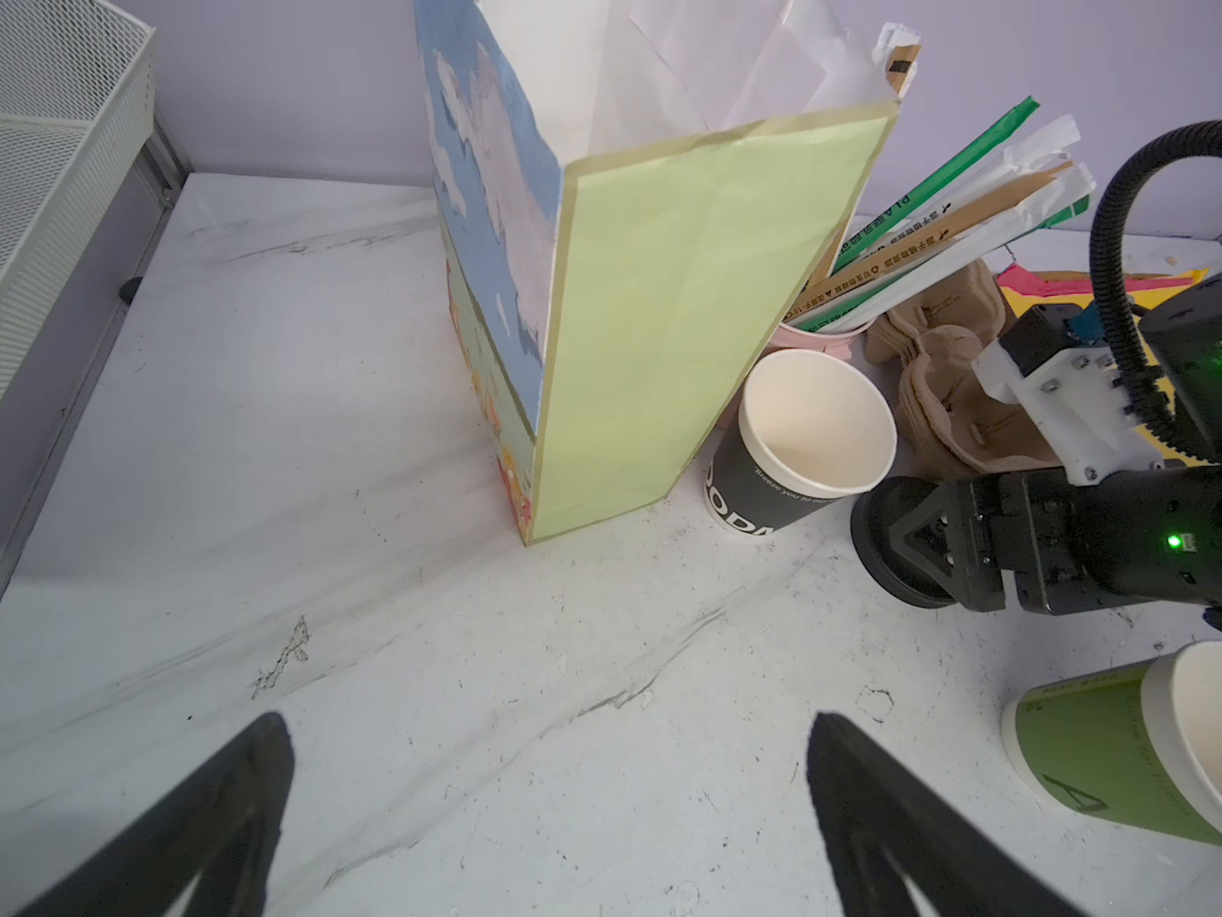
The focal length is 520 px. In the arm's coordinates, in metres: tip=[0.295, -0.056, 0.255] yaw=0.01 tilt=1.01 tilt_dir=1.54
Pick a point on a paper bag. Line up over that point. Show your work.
Paper bag: at (638, 231)
Where the gripper would land: (520, 772)
Error right in the picture: about 0.024 m
Error up in the picture: about 0.123 m
Picture right, in the arm's axes = (cos(yaw), sin(yaw)) = (cos(0.01), sin(0.01)) = (1.000, 0.010)
Picture up, in the arm's axes = (-sin(yaw), cos(yaw)) = (-0.010, 1.000)
Move = error right * picture right + error up * picture up = 0.024 * (1.000, 0.010) + 0.123 * (-0.010, 1.000) = (0.023, 0.123) m
Goal = tip + move = (0.295, -0.056) + (0.023, 0.123) = (0.318, 0.067) m
Distance to move = sqrt(0.023^2 + 0.123^2) = 0.125 m
Lined up to begin with (within 0.02 m)? 0.125 >= 0.02, so no
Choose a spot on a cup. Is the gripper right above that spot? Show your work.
Cup: at (806, 450)
Where the gripper would land: (520, 772)
Error right in the picture: about 0.180 m
Error up in the picture: about 0.168 m
Picture right, in the arm's axes = (cos(yaw), sin(yaw)) = (cos(0.01), sin(0.01)) = (1.000, 0.010)
Picture up, in the arm's axes = (-sin(yaw), cos(yaw)) = (-0.010, 1.000)
Move = error right * picture right + error up * picture up = 0.180 * (1.000, 0.010) + 0.168 * (-0.010, 1.000) = (0.178, 0.170) m
Goal = tip + move = (0.295, -0.056) + (0.178, 0.170) = (0.473, 0.114) m
Distance to move = sqrt(0.178^2 + 0.170^2) = 0.246 m
Lined up (within 0.02 m)? 0.246 >= 0.02, so no
